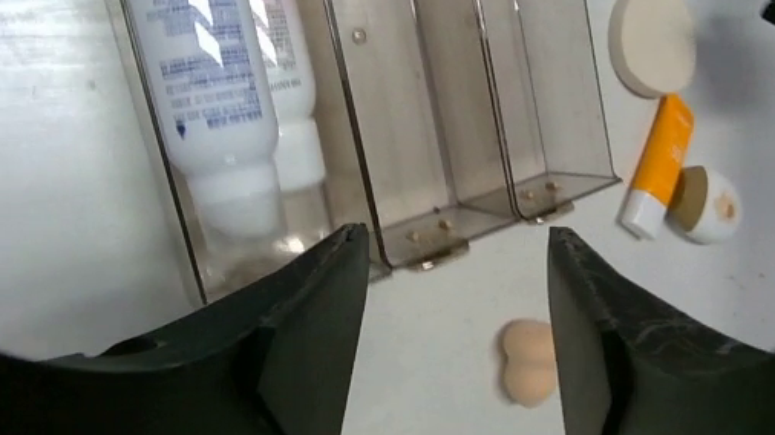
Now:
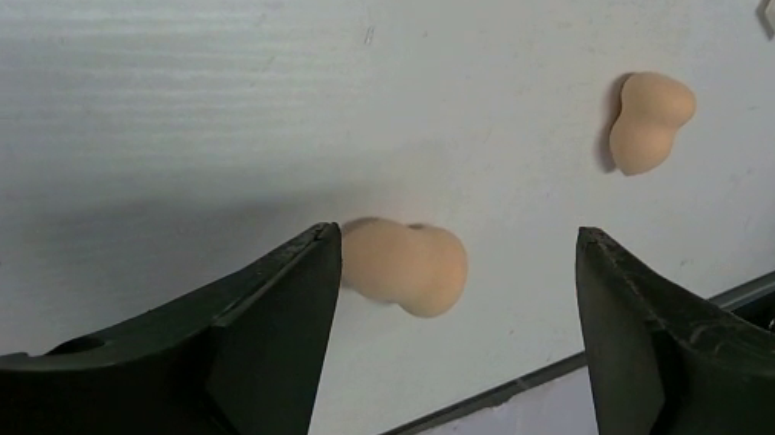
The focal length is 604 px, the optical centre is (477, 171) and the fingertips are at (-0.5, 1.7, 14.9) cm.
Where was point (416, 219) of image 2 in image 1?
out of view
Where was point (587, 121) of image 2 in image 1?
[480, 372]
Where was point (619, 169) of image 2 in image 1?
[519, 403]
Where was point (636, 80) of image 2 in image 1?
[514, 331]
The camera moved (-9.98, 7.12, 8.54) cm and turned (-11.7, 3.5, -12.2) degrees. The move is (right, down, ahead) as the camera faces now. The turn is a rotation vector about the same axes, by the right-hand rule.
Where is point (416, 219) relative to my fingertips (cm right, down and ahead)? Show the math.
In image 1: out of view, so can't triangulate
Estimated depth: about 27.5 cm
Right of the camera = (x - centre x) * depth / focal length = (416 - 477) * 27.5 / 604 = -2.8 cm
Down from the camera = (y - centre y) * depth / focal length = (219 - 171) * 27.5 / 604 = 2.2 cm
Offset = (right, down, depth) - fingertips = (-2.8, 2.2, 27.5) - (-0.5, 1.7, 14.9) = (-2.3, 0.5, 12.6) cm
Would closing now pinch that exact spot? no
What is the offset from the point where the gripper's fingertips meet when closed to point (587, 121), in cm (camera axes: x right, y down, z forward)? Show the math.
In image 1: (480, 372)
Lens distortion: small
With the camera's turn undone = (480, 372) rotated by (11.7, -3.5, 12.2) degrees = (416, 236)
Parallax in x = 416 - 587 = -171 px
Pixels from centre = 416 - 477 = -61 px
Depth = (focal length * move right - pixels from centre * move ahead) / parallax = (604 * (-9.98) - (-61) * 8.54) / (-171) = (-6027.92 - (-520.94)) / (-171) = -5506.98 / (-171) = 32.2 cm
Right of the camera = (x - centre x) * depth / focal length = (587 - 477) * 32.2 / 604 = 5.9 cm
Down from the camera = (y - centre y) * depth / focal length = (121 - 171) * 32.2 / 604 = -2.7 cm
Offset = (right, down, depth) - fingertips = (5.9, -2.7, 32.2) - (-0.5, 1.7, 14.9) = (6.4, -4.4, 17.3) cm
Would closing now pinch that exact spot? no
